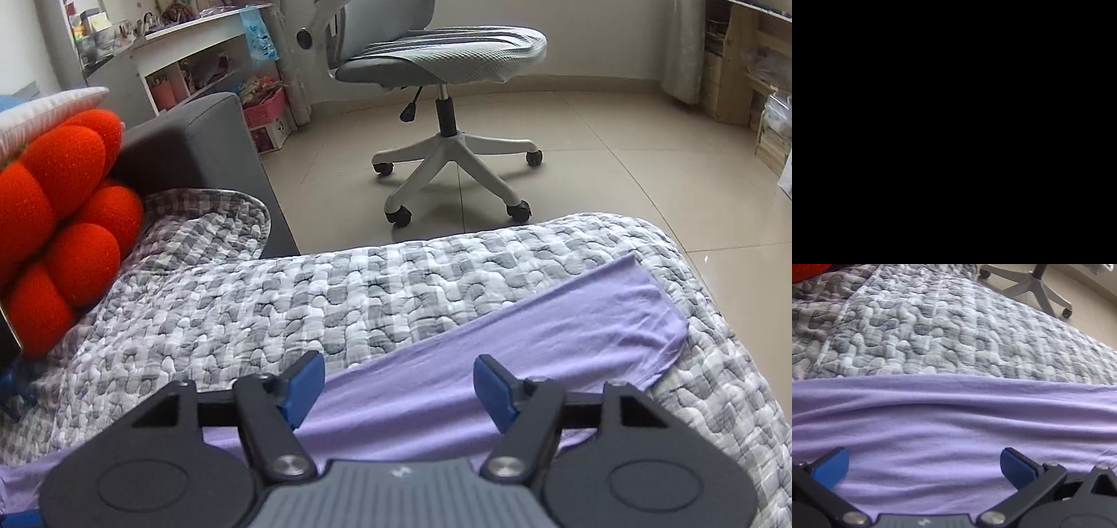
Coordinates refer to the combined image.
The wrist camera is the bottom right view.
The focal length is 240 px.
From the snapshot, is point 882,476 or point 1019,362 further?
point 1019,362

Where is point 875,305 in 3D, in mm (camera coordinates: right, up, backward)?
(-83, 97, -229)

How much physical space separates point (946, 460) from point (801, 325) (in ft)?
0.689

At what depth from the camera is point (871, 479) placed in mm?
143

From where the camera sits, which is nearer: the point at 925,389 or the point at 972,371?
the point at 925,389

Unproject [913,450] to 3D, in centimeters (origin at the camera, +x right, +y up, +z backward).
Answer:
(-2.9, -3.9, -16.1)

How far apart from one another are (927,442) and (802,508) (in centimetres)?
11.5

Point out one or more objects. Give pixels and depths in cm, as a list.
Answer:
- grey-and-white checked quilt (913, 329): 22.7 cm
- lilac garment (926, 424): 17.4 cm

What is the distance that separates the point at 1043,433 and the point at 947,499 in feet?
0.345

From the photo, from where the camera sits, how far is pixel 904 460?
156 mm

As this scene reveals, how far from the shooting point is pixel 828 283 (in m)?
0.257

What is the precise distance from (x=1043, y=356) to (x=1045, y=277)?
1.578m

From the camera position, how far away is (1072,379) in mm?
266

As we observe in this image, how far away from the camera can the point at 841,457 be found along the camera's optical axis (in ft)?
0.394

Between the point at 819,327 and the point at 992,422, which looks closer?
the point at 992,422

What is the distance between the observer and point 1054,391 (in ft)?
0.778

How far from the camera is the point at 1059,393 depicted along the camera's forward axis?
237mm

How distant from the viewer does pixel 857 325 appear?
21.2 centimetres
